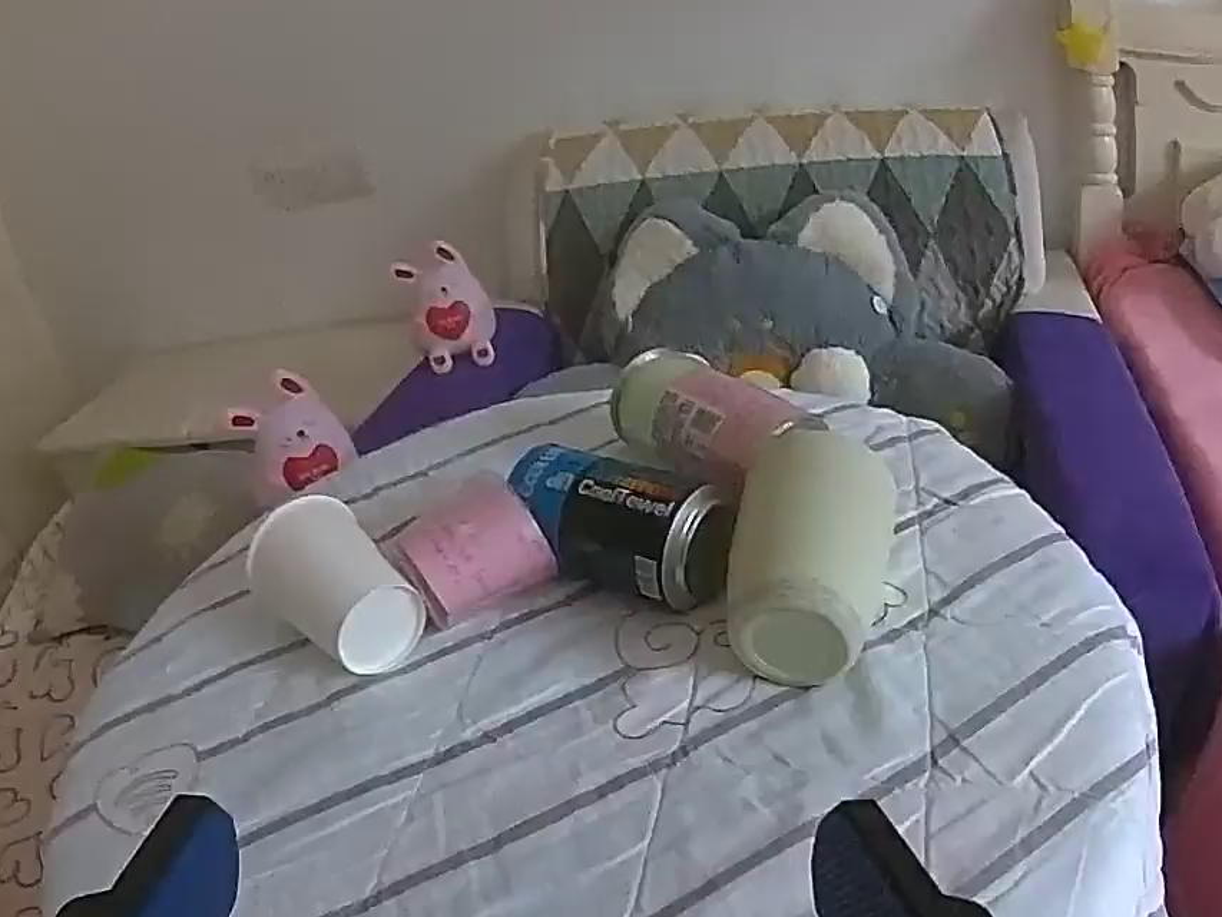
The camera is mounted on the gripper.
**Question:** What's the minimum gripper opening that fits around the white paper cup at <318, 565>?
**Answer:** 6.0 cm

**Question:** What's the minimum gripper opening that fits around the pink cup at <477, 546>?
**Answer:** 6.8 cm

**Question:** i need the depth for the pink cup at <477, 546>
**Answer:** 44.8 cm

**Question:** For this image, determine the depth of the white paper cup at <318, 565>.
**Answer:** 44.7 cm

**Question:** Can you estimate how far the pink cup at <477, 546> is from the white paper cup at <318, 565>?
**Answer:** 8.2 cm

